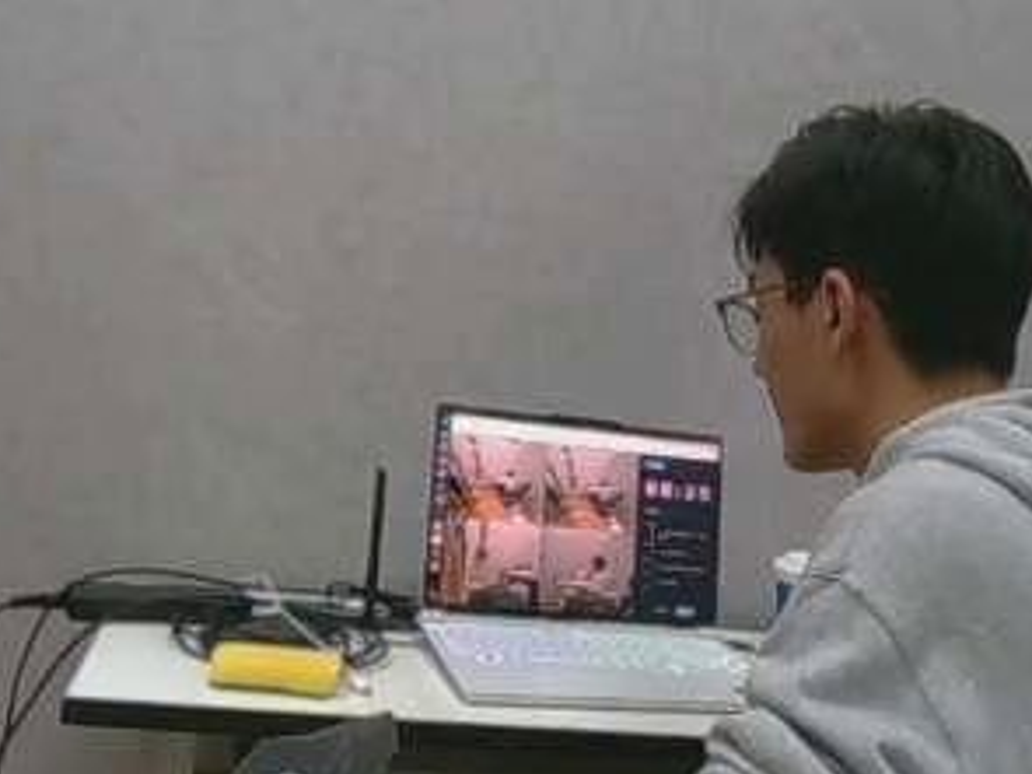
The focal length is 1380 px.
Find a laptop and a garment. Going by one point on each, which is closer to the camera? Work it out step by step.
Laptop: pixel (568, 530), depth ≈ 154.0 cm
Garment: pixel (1026, 565), depth ≈ 74.1 cm
Comparison: 74.1 < 154.0
Closer to the camera: garment
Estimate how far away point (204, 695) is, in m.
1.176
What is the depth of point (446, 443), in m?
1.496
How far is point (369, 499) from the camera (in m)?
1.676
